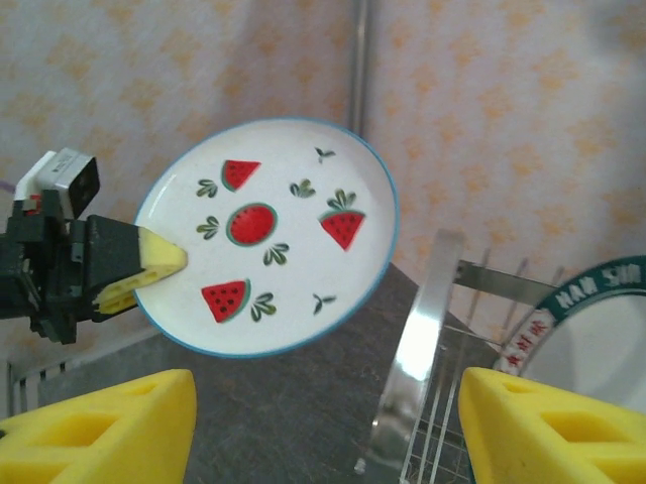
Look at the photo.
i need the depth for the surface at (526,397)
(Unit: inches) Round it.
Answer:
about 3 inches
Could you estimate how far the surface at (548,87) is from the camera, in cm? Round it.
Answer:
about 50 centimetres
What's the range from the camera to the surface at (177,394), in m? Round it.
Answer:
about 0.08 metres
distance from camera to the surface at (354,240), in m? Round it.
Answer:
about 0.28 metres
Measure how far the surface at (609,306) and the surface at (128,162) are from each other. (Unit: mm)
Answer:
about 643 millimetres
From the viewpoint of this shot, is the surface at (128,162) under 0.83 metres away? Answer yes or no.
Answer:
yes
